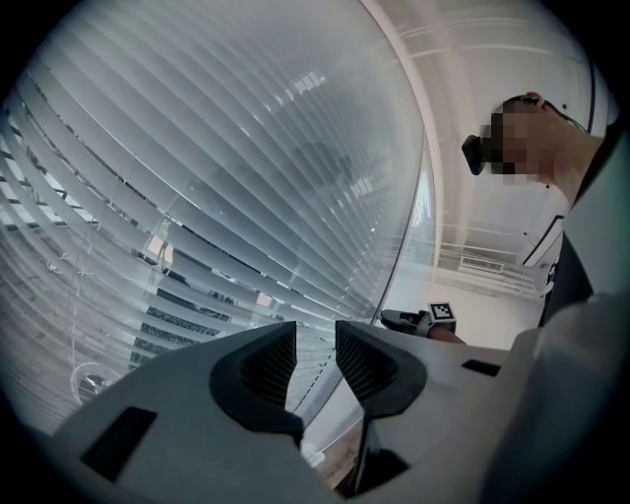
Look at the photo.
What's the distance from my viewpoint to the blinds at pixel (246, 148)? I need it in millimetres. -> 122 millimetres
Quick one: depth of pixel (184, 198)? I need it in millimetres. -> 97 millimetres
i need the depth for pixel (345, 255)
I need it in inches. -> 10.4 inches
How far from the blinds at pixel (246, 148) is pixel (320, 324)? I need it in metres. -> 0.282 metres
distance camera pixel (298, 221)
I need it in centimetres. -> 18.5 centimetres
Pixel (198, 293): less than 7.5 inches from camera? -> yes
